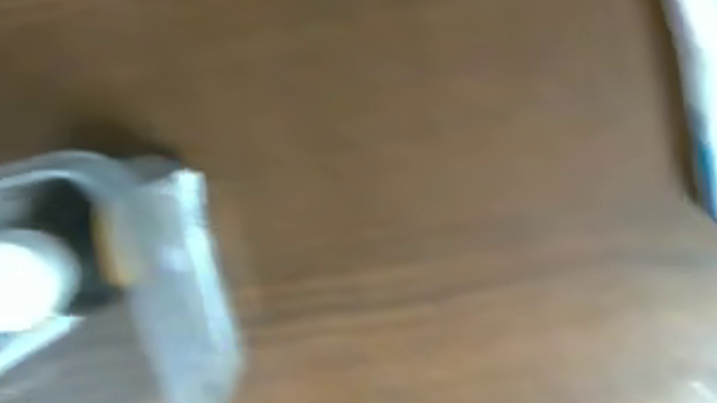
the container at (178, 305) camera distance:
0.318 m.
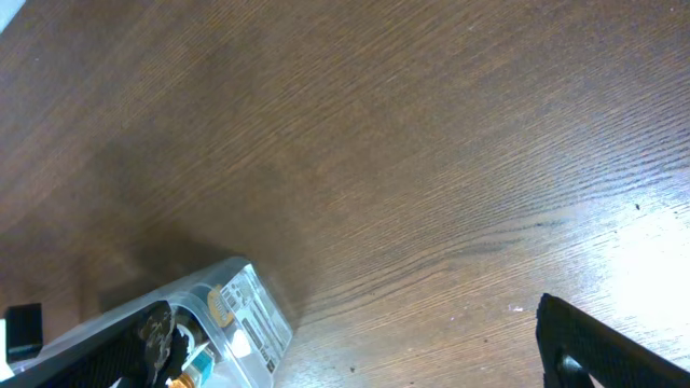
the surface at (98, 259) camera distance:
0.409 m.
